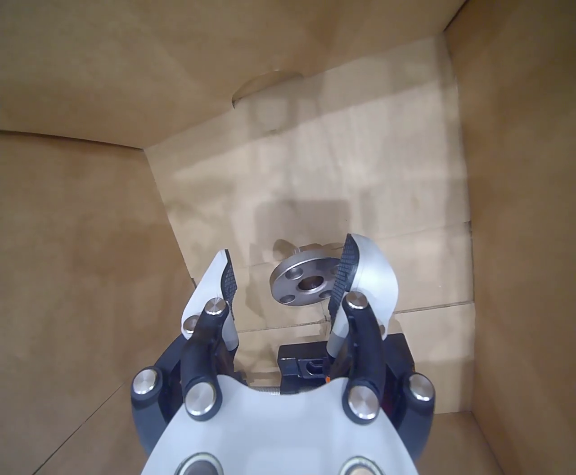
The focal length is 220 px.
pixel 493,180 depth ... 117mm.
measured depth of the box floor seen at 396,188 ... 154mm.
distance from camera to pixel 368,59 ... 134mm.
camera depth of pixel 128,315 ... 143mm.
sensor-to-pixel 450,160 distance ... 142mm.
